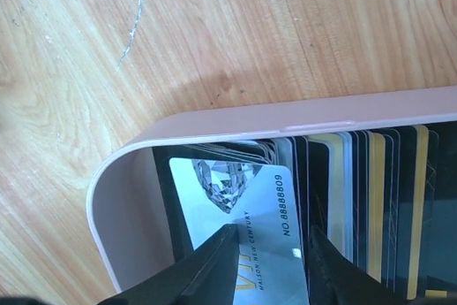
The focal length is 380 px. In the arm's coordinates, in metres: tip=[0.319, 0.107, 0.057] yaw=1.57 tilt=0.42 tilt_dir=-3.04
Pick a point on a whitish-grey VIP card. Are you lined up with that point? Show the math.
Whitish-grey VIP card: pixel (230, 193)
Going straight down, the gripper lands at: (270, 232)
Offset right in the image ~ -0.014 m
Offset up in the image ~ 0.019 m
Image right, in the arm's axes = (cos(yaw), sin(yaw)) = (cos(1.57), sin(1.57)) = (0.001, 1.000)
Image up, in the arm's axes = (-sin(yaw), cos(yaw)) = (-1.000, 0.001)
Move = offset right * image right + offset up * image up = -0.014 * (0.001, 1.000) + 0.019 * (-1.000, 0.001) = (-0.019, -0.014) m
Target = tip + move = (0.319, 0.107) + (-0.019, -0.014) = (0.300, 0.093) m
Length of the move = sqrt((-0.019)**2 + (-0.014)**2) = 0.024 m
Lined up (within 0.02 m)? 0.024 >= 0.02, so no
